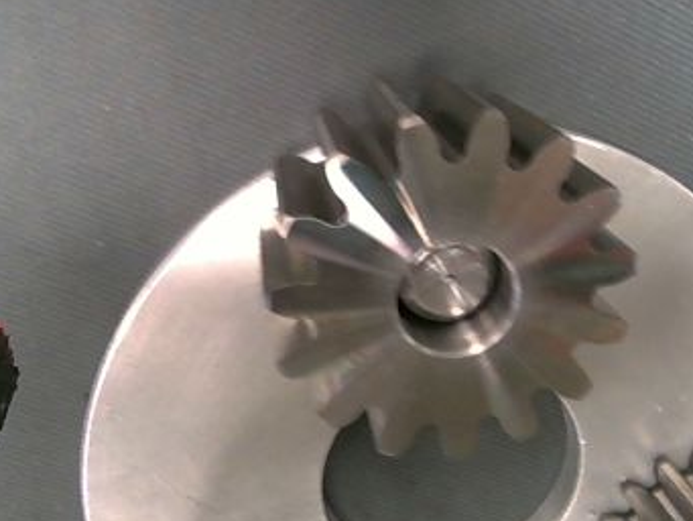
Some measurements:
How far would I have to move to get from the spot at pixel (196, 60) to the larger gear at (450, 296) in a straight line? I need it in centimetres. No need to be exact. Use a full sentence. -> Measured in 3D, the distance from the spot at pixel (196, 60) to the larger gear at (450, 296) is 6 centimetres.
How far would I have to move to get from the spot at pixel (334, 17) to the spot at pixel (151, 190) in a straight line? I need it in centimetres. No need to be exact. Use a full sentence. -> Measured in 3D, the distance from the spot at pixel (334, 17) to the spot at pixel (151, 190) is 4 centimetres.
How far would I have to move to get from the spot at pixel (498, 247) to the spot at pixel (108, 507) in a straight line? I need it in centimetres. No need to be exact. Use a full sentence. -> Measured in 3D, the distance from the spot at pixel (498, 247) to the spot at pixel (108, 507) is 9 centimetres.
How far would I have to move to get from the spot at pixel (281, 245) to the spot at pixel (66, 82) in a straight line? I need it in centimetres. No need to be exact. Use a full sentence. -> Measured in 3D, the distance from the spot at pixel (281, 245) to the spot at pixel (66, 82) is 5 centimetres.
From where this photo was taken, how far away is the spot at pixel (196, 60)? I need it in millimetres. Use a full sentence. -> The depth of the spot at pixel (196, 60) is 127 millimetres.
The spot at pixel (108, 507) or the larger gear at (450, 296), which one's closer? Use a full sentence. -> Checking the larger gear at (450, 296) against the spot at pixel (108, 507), the one with less depth is the larger gear at (450, 296).
